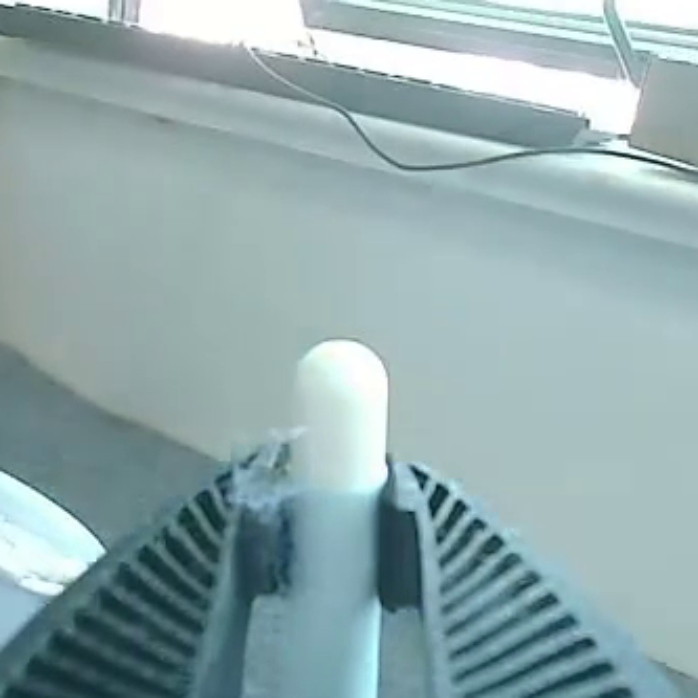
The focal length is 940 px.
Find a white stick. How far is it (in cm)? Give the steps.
Pixel: (338, 466)
Opposite edges: (293, 568), (377, 571)
Size in the image = sqrt((377 - 293)^2 + (571 - 568)^2) = 84 px
Real size ≈ 1.1 cm
Depth = focal length * real size / size in the image = 940 * 1.1 / 84 = 12.3 cm
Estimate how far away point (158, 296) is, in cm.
73.2
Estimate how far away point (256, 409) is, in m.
0.69
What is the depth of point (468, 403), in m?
0.60
